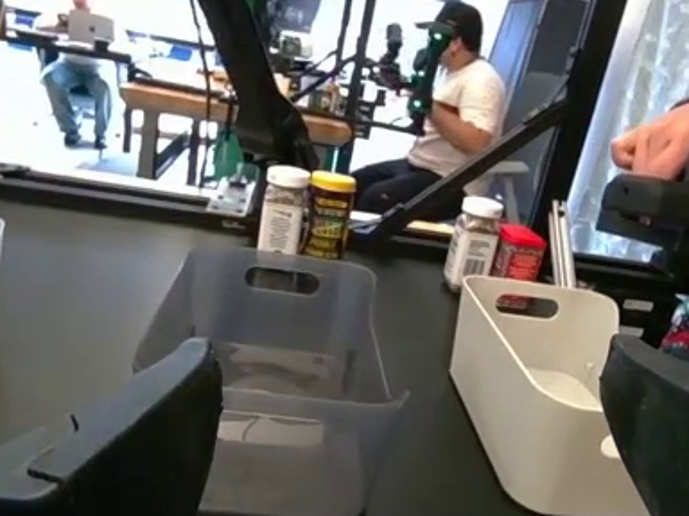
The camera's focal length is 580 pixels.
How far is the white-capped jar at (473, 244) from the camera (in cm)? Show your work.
Physical size ~ 5.1 cm
Edge pixels: (453, 239), (496, 250)
Size in the image = sqrt((496 - 453)**2 + (250 - 239)**2) = 44 px
Distance = focal length * physical size / size in the image = 580 * 5.1 / 44 = 67.2 cm
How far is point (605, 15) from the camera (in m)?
0.694
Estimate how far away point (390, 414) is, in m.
0.317
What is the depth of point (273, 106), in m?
0.676
